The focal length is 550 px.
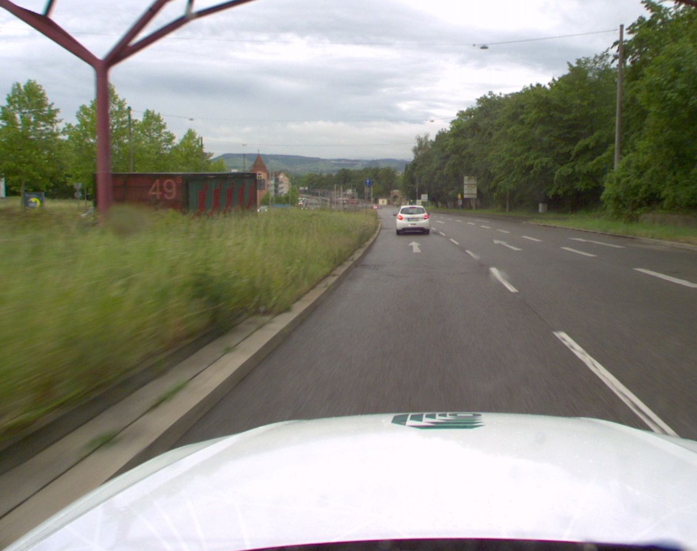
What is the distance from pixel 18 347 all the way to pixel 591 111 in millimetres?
40232

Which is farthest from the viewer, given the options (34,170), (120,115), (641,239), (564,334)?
(120,115)

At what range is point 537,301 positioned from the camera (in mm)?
8362

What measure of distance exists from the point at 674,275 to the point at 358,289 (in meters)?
6.40

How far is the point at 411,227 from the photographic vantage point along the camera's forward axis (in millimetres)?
26270

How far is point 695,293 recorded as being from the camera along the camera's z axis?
8.41 meters

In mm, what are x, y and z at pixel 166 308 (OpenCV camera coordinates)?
(-1738, 283, 5858)

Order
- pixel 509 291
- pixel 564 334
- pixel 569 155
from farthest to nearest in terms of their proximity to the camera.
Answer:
pixel 569 155, pixel 509 291, pixel 564 334

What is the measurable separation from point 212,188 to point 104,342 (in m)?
25.5

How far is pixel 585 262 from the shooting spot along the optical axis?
523 inches

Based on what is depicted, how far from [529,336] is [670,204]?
60.8 ft

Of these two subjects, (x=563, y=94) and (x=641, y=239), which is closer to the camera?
(x=641, y=239)

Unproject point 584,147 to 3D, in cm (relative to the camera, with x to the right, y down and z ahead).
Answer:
(1779, -938, 3832)

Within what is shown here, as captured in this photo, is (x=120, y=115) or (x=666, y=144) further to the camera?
(x=120, y=115)

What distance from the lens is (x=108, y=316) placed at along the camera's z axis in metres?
4.44

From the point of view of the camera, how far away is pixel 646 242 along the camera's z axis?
713 inches

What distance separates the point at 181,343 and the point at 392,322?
112 inches

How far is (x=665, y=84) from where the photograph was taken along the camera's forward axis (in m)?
18.3

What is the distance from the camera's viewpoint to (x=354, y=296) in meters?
9.71

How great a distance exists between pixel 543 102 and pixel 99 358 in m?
41.1

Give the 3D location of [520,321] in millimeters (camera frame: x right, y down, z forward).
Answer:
(2286, 589, 7065)

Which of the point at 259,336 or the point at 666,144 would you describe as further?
the point at 666,144

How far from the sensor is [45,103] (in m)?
49.9
